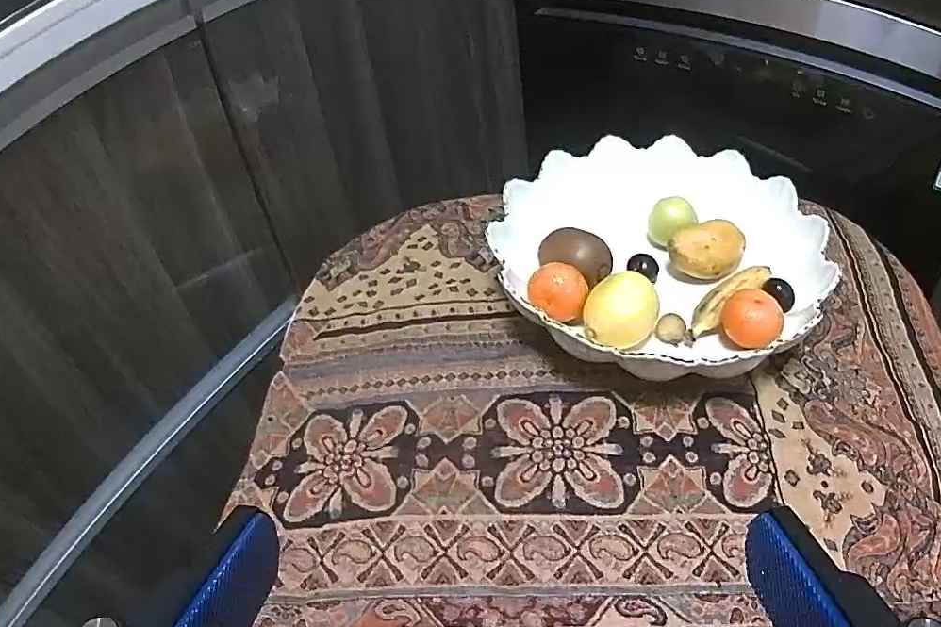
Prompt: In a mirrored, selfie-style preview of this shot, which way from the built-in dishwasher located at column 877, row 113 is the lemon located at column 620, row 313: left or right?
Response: Right.

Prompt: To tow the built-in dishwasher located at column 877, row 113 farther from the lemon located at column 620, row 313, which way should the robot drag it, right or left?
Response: Right.

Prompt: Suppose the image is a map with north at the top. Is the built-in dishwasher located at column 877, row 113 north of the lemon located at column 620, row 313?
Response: Yes.

